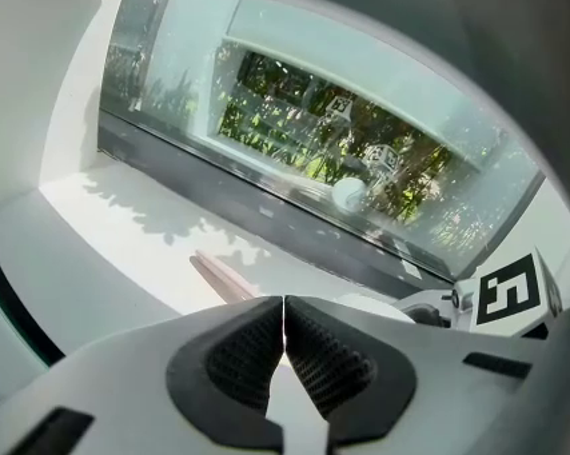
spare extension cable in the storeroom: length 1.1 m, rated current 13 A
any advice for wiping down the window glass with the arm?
Use a soft cloth and light, even pressure so the glass doesn't get scratched or cracked.

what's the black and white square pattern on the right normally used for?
It looks like a fiducial marker, which lets a camera track position and orientation.

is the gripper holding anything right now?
No, the fingertips are together with nothing visible between them.

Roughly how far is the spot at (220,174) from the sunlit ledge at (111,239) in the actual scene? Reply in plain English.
Close to 222 millimetres.

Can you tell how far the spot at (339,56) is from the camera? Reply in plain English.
Maybe 348 millimetres.

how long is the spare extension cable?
1.1 m

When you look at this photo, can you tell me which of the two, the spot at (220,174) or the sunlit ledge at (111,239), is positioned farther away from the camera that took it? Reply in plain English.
I think the spot at (220,174).

